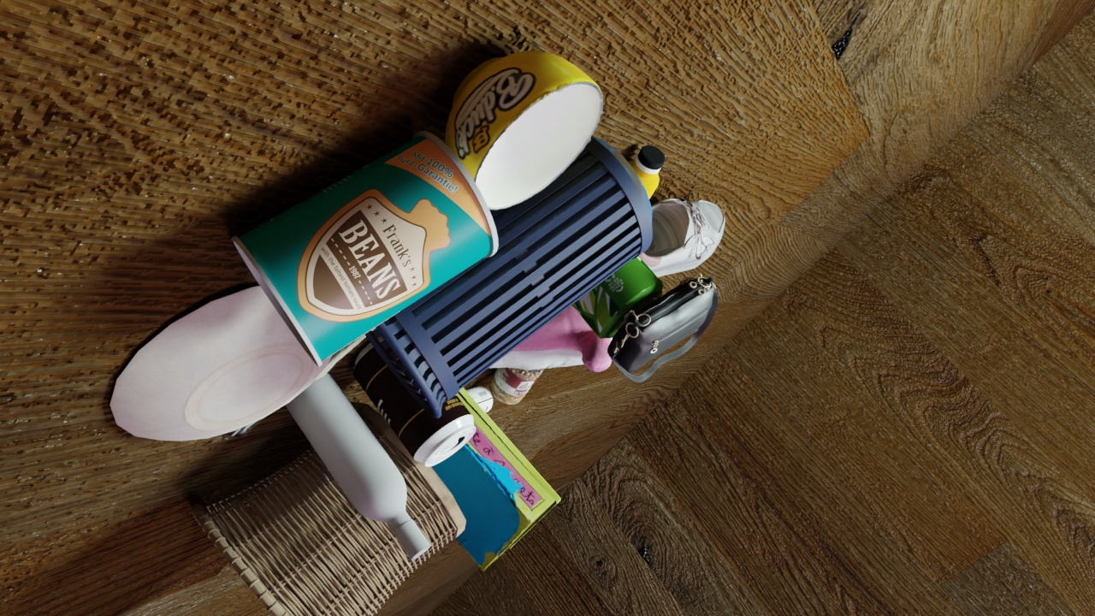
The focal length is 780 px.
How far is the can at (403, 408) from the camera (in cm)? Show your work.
Opposite edges: (368, 344), (451, 456)
Real size across the line of sight ≈ 14.0 cm
Size in the image = √((451 − 368)² + (456 − 344)²) = 139 px
Distance = focal length × real size ÷ size in the image = 780 × 14.0 ÷ 139 = 78.6 cm
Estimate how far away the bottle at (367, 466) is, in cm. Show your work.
Opposite edges: (304, 390), (424, 553)
Real size across the line of sight ≈ 19.2 cm
Size in the image = √((424 − 304)² + (553 − 390)²) = 202 px
Distance = focal length × real size ÷ size in the image = 780 × 19.2 ÷ 202 = 74.1 cm
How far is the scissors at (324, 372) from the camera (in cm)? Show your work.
Opposite edges: (231, 437), (362, 339)
Real size across the line of sight ≈ 14.9 cm
Size in the image = √((362 − 231)² + (437 − 339)²) = 164 px
Distance = focal length × real size ÷ size in the image = 780 × 14.9 ÷ 164 = 70.9 cm
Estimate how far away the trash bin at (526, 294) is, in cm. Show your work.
Opposite edges: (393, 372), (635, 175)
Real size across the line of sight ≈ 26.5 cm
Size in the image = √((635 − 393)² + (372 − 175)²) = 312 px
Distance = focal length × real size ÷ size in the image = 780 × 26.5 ÷ 312 = 66.2 cm
